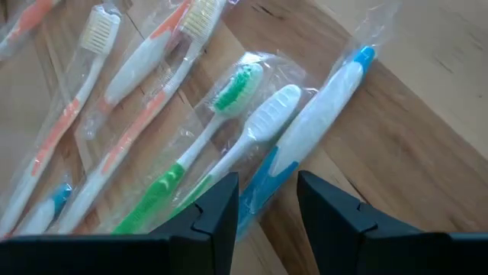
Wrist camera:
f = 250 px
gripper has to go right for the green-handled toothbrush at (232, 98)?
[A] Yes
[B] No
B
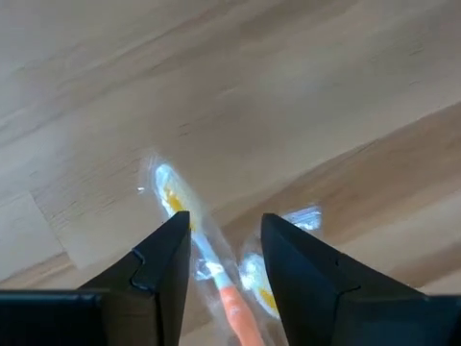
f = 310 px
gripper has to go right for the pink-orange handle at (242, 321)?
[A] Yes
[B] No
A
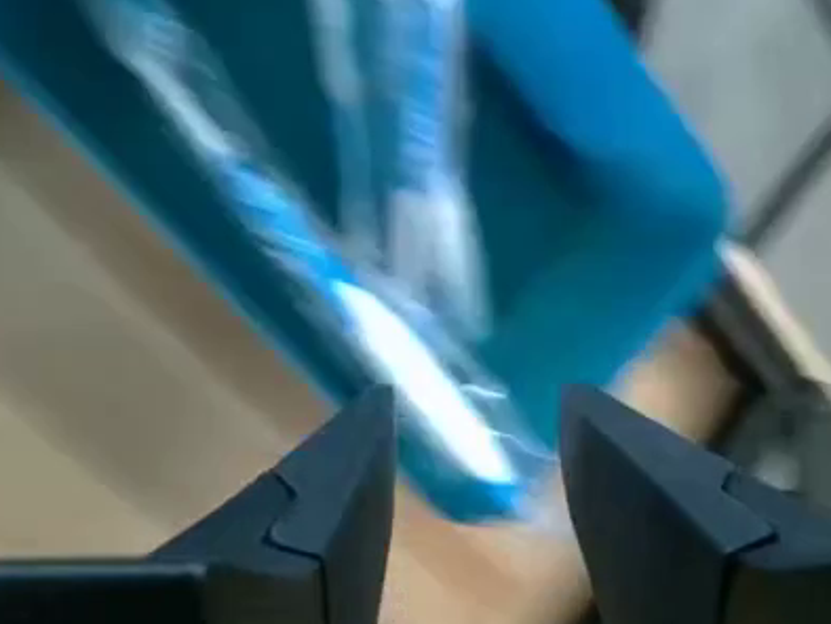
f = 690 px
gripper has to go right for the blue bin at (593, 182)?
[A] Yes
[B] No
A
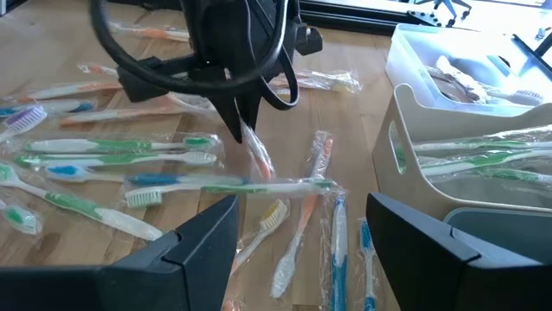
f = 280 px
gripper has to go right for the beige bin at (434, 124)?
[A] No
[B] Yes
B
